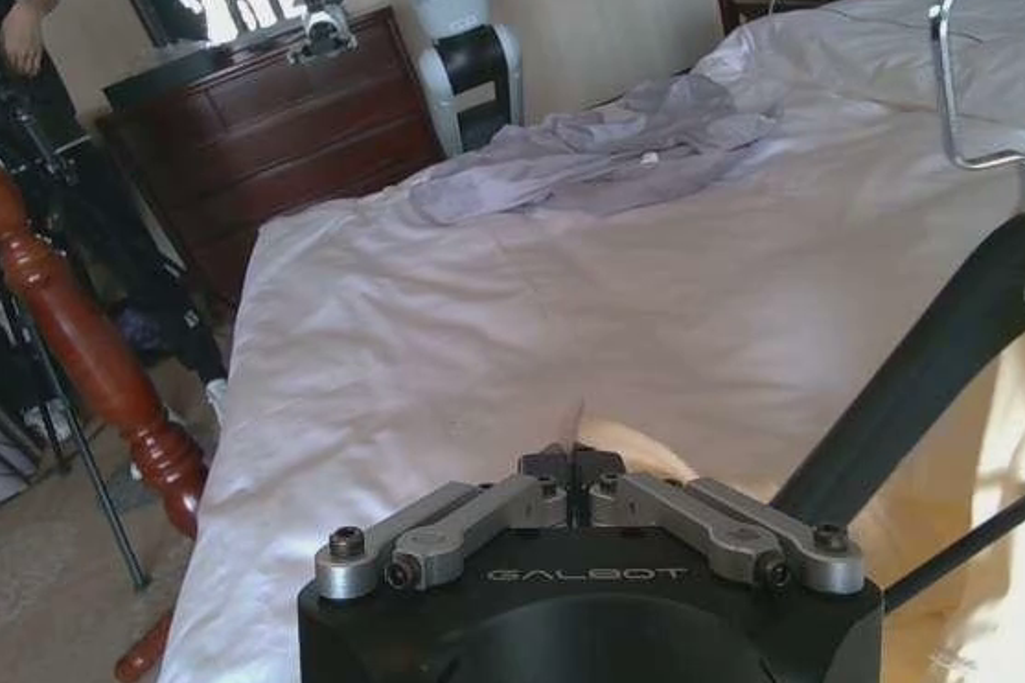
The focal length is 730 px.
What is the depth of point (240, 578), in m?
0.61
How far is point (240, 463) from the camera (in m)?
0.78
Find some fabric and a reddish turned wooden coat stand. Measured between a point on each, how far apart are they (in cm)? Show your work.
Fabric: at (672, 137), depth ≈ 111.9 cm
Reddish turned wooden coat stand: at (83, 339), depth ≈ 108.8 cm
Difference in the image plane ≈ 94.7 cm
Depth difference = 111.9 - 108.8 = 3.1 cm
Total distance = sqrt(difference in the image plane^2 + depth difference^2) = sqrt(94.7^2 + 3.1^2) = 94.8 cm
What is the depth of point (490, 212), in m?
1.19
